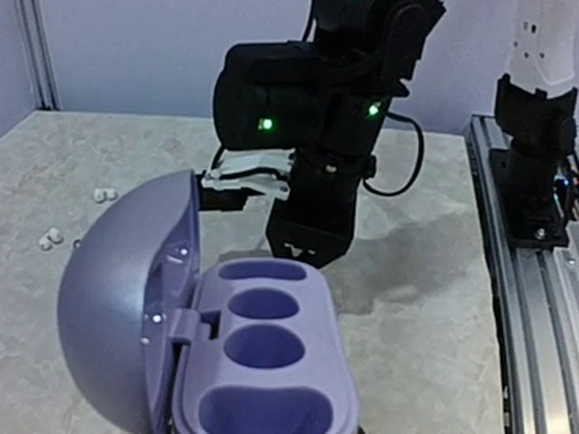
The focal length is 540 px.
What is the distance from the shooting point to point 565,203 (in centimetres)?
57.2

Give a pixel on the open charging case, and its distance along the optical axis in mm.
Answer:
[265, 393], 74 mm

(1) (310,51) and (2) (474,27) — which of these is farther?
(2) (474,27)

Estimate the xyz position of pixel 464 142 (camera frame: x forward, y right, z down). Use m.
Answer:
(0.718, 0.246, -0.101)

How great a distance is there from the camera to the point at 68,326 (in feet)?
0.22

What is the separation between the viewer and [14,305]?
464 millimetres

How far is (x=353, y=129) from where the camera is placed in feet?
1.21

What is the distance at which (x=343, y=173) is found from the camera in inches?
15.61

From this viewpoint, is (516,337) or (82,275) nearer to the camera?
(82,275)

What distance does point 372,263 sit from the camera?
0.52 meters

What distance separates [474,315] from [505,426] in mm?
115

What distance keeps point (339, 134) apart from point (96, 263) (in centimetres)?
31.3

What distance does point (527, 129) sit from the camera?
50.9cm

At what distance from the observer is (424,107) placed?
2.547 ft

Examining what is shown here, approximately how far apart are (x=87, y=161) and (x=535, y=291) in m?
0.57

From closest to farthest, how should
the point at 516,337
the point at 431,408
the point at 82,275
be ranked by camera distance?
the point at 82,275 → the point at 431,408 → the point at 516,337

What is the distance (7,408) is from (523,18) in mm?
574

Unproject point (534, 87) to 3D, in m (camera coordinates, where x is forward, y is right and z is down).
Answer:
(0.483, 0.244, -0.124)
